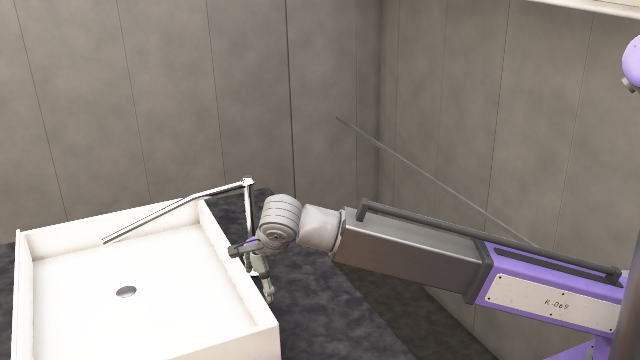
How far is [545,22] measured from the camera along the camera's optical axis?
1.885 meters

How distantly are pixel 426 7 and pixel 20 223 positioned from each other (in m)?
1.964

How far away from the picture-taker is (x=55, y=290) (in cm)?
156.6

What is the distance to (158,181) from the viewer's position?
265.9 centimetres

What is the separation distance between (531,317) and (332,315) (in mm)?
558

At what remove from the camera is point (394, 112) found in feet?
9.467

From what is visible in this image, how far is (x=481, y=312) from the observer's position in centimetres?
254.5

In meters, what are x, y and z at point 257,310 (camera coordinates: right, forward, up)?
(-0.148, 1.372, -0.310)

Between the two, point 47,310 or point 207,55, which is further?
point 207,55

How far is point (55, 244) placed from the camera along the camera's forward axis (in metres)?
1.707

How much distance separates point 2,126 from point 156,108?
1.973ft

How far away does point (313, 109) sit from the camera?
2.853m

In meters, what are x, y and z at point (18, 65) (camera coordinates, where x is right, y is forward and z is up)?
(-1.167, 2.238, 0.443)

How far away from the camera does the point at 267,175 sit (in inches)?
113.66

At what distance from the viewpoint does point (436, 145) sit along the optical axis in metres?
2.604

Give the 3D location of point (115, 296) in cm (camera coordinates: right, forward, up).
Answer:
(-54.3, 153.4, -30.9)

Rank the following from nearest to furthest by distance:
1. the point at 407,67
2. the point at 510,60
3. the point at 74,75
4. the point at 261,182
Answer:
1. the point at 510,60
2. the point at 74,75
3. the point at 407,67
4. the point at 261,182

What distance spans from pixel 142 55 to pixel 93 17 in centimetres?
23.6

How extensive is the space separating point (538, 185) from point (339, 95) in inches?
45.45

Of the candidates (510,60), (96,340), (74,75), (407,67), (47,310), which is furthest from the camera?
(407,67)

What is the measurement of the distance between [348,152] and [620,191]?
1506mm

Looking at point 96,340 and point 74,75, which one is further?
point 74,75
